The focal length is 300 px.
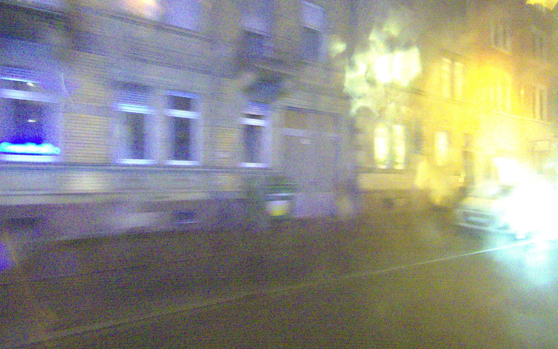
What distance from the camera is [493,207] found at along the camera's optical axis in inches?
324

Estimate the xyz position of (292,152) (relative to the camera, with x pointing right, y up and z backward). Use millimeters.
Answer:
(488, 748, -10440)

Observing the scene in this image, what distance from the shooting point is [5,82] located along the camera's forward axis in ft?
22.9

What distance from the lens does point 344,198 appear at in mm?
11099

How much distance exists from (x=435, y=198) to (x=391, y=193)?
317 centimetres

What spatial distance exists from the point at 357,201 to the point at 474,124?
9.25m

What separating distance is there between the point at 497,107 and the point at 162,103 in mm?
18663

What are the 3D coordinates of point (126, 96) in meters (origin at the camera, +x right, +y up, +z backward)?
(-3.96, 1.94, -7.95)

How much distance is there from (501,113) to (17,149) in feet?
70.5

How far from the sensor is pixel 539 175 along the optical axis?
1928 cm

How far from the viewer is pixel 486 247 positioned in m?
7.49

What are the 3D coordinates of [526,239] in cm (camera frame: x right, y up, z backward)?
(668, -167, -794)

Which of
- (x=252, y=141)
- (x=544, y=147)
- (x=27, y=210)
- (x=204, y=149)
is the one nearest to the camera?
(x=27, y=210)

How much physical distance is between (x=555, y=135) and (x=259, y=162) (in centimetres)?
2329

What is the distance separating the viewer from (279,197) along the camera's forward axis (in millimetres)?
8471

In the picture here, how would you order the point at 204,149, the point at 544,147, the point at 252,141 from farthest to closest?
the point at 544,147 → the point at 252,141 → the point at 204,149

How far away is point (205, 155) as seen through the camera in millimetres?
8727

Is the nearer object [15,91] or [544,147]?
[15,91]

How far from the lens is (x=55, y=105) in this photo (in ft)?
23.0

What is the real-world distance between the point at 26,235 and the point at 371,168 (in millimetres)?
10481

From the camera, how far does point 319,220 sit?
10.0 m

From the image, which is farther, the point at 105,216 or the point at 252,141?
the point at 252,141

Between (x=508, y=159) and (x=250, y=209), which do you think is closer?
(x=250, y=209)
